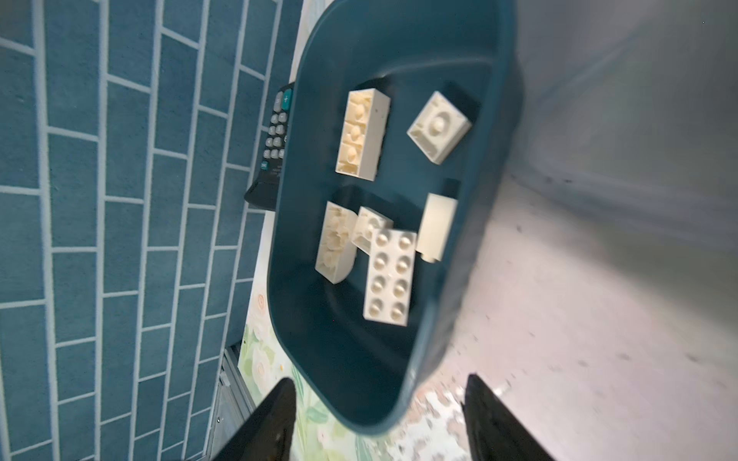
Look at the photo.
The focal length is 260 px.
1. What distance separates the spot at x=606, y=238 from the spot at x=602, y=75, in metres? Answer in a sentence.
The distance separating the spot at x=606, y=238 and the spot at x=602, y=75 is roughly 0.076 m.
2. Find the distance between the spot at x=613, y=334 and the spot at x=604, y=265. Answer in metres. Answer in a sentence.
The straight-line distance between the spot at x=613, y=334 and the spot at x=604, y=265 is 0.031 m.
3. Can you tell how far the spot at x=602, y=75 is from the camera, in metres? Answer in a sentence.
The estimated depth of the spot at x=602, y=75 from the camera is 0.130 m.
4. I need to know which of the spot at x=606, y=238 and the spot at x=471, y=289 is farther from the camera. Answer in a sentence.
Depth comparison of the spot at x=606, y=238 and the spot at x=471, y=289: the farther is the spot at x=471, y=289.
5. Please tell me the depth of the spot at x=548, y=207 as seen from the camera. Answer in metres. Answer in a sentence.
The scene depth at the spot at x=548, y=207 is 0.144 m.
